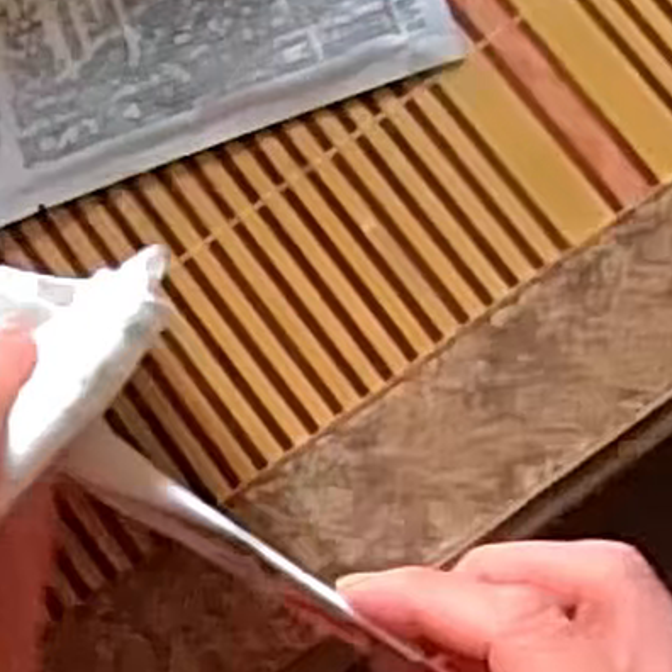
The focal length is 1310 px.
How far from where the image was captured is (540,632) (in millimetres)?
266

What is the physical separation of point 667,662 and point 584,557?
2.7 centimetres

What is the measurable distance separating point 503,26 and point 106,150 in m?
0.110

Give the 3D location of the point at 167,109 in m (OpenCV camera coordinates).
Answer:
(-0.045, -0.060, 0.349)

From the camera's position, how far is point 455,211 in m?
0.352

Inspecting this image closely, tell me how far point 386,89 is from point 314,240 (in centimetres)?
4.5

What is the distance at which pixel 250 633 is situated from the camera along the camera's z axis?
0.328 m

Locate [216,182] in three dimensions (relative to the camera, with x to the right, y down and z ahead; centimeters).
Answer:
(-3.2, -4.1, 35.0)

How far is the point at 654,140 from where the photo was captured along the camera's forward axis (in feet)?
1.167

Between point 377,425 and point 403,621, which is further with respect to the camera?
point 377,425

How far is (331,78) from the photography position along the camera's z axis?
1.161 ft

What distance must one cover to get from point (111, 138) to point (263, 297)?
59 mm

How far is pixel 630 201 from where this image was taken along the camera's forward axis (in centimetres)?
35.1

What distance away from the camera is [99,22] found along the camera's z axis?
354mm

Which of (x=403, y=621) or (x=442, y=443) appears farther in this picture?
(x=442, y=443)

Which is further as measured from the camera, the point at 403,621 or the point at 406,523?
the point at 406,523

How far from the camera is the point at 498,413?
1.112ft

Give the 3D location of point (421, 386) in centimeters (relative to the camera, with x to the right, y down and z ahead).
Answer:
(2.1, 1.3, 34.1)

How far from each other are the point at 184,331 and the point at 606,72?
13.0cm

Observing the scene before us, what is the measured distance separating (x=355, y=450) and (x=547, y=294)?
2.50 inches

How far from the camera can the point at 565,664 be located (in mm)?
262
